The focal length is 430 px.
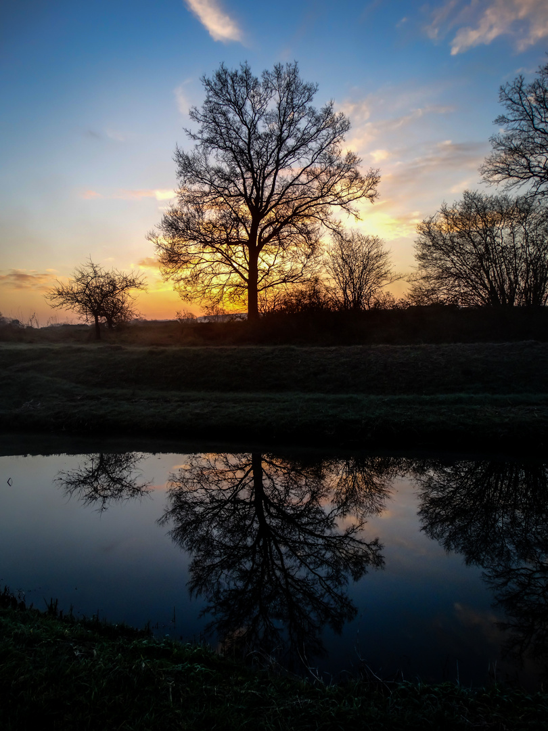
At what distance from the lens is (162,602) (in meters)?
4.53

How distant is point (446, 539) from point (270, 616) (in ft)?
9.36

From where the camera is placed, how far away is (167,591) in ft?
15.5

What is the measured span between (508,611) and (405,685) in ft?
5.73

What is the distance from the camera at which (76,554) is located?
5590mm

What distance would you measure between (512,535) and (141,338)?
21149 mm

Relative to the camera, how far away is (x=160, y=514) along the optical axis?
6.90 metres

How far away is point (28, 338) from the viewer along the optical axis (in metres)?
25.1

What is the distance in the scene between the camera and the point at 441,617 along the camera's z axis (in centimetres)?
423

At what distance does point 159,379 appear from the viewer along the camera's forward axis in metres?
16.4

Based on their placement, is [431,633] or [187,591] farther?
[187,591]

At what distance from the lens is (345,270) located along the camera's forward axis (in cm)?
3331

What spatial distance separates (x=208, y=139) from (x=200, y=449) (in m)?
18.7

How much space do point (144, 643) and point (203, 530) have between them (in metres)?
2.73

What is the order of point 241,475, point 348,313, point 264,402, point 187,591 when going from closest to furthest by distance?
point 187,591
point 241,475
point 264,402
point 348,313

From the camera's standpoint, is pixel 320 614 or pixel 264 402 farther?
pixel 264 402

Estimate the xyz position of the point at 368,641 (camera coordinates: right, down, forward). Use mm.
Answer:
(855, 2504, 3898)

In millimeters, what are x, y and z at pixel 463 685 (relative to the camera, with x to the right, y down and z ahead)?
(1444, 2446, 3285)

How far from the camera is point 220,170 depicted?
2262 cm

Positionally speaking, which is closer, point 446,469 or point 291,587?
point 291,587

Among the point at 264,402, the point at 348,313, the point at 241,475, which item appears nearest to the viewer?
the point at 241,475

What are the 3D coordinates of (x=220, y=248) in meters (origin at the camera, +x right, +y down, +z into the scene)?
(-2.86, -6.20, 22.84)

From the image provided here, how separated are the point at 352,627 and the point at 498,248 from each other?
2721cm
